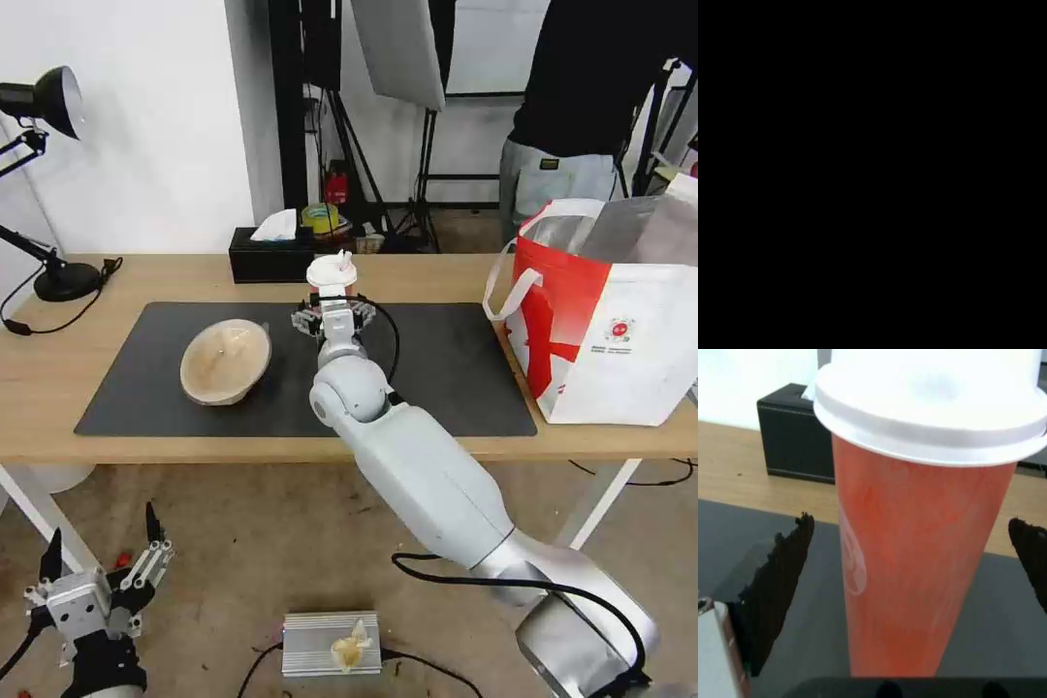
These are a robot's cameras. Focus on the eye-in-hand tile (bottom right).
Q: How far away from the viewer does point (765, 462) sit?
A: about 18.6 in
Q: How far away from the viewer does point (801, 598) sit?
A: about 10.4 in
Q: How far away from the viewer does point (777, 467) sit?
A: about 17.1 in
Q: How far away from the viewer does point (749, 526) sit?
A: about 13.4 in
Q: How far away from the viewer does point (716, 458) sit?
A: about 18.3 in
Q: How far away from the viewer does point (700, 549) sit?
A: about 12.0 in
